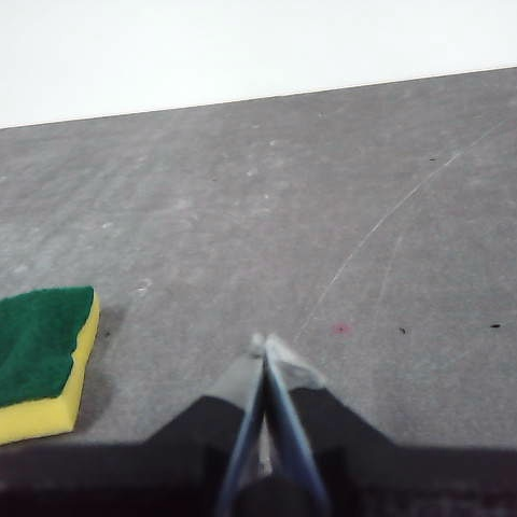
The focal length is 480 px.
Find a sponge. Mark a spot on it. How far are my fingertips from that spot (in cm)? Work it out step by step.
Where the fingertips would meet: pixel (265, 350), depth ≈ 13.4 cm
Sponge: pixel (40, 331), depth ≈ 29.4 cm
Ahead = object depth − fingertip depth = 29.4 − 13.4 = 16.0 cm
Right of the fingertips ≈ -13.6 cm
Down from the fingertips ≈ 1.9 cm
Straight-line distance = √(ahead² + right² + down²) = √(16.0² + (-13.6)² + 1.9²) = 21.1 cm
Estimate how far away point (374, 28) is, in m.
0.689
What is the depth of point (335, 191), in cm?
46.2
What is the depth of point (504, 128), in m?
0.522
